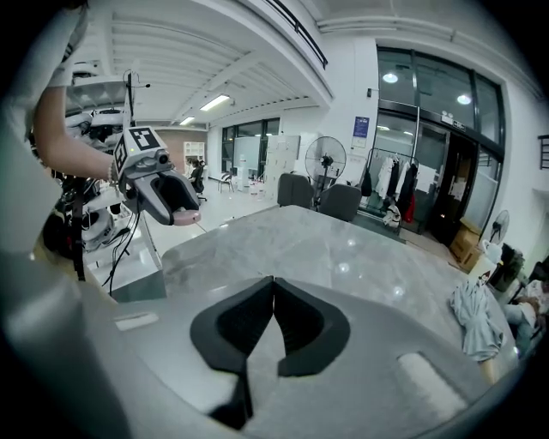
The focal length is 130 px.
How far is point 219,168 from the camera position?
195.96 inches

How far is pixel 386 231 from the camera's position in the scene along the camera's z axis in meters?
2.157

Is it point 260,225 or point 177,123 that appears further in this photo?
point 177,123

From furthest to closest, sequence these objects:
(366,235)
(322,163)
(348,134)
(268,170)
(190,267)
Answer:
1. (268,170)
2. (348,134)
3. (322,163)
4. (366,235)
5. (190,267)

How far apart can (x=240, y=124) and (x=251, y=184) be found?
2.879m

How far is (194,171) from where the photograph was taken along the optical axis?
8.915ft

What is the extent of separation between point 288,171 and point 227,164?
3.350 m

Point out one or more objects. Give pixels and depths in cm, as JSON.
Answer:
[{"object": "pink case", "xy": [188, 219], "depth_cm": 18.0}]

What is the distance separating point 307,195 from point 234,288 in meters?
1.296

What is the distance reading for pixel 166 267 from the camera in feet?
0.777

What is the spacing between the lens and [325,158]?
1959 mm

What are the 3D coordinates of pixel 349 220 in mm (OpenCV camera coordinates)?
(837, 78, 1334)

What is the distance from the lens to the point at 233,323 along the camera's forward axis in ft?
0.227

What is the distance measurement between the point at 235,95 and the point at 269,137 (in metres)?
1.463

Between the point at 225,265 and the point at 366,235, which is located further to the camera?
the point at 366,235

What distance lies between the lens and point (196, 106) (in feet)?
8.837

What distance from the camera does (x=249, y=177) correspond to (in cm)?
481.1

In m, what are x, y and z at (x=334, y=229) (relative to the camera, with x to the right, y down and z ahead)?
(0.242, 0.062, 0.491)
